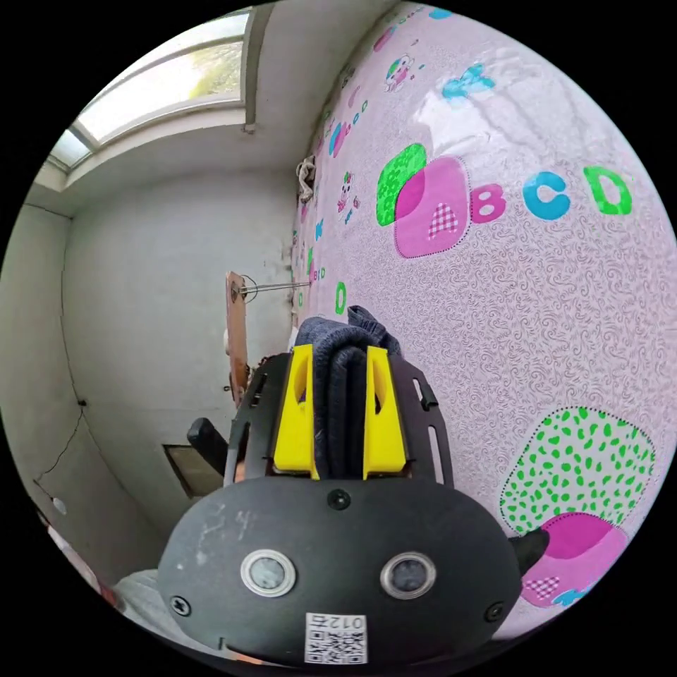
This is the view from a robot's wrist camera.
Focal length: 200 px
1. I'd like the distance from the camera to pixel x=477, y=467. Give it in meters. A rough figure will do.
Close to 0.19 m.
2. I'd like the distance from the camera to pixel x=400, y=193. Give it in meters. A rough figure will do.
Close to 0.32 m.
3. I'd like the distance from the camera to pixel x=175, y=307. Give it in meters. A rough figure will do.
Close to 1.62 m.
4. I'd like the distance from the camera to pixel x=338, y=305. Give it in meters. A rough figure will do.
Close to 0.68 m.
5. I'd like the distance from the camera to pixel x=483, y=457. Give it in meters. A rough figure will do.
Close to 0.18 m.
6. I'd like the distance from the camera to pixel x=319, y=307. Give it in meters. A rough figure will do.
Close to 0.95 m.
